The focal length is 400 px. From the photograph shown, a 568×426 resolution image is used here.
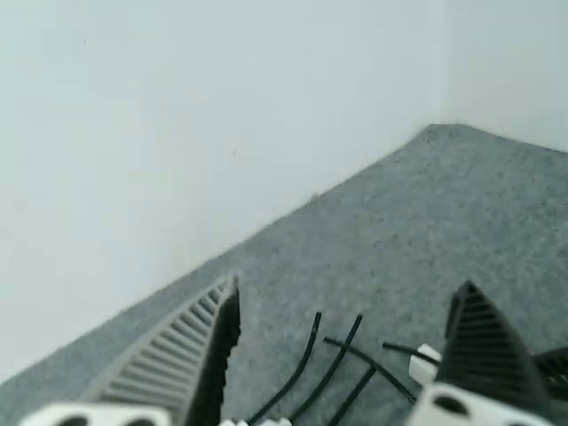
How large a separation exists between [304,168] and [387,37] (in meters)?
0.221

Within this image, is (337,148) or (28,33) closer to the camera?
(28,33)

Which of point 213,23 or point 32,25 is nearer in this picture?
point 32,25

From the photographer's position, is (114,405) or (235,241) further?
(235,241)

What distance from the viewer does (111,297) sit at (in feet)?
1.520

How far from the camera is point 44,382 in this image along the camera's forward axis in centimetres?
40.9

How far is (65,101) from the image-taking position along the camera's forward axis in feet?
1.193

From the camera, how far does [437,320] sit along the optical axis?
392mm

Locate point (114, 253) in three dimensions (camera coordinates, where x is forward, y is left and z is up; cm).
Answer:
(44.8, 18.7, -4.4)

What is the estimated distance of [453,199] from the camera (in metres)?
0.538

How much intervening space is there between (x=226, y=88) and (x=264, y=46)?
0.219ft

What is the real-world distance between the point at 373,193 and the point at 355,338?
24.8cm

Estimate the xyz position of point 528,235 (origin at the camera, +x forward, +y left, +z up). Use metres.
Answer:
(0.463, -0.283, -0.025)

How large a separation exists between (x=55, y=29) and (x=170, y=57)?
102mm

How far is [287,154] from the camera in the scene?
0.540 metres

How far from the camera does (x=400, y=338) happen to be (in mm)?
384

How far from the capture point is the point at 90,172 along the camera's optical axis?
0.400 meters

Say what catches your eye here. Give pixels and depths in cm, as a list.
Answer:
- white plug (422, 370): 32.8 cm
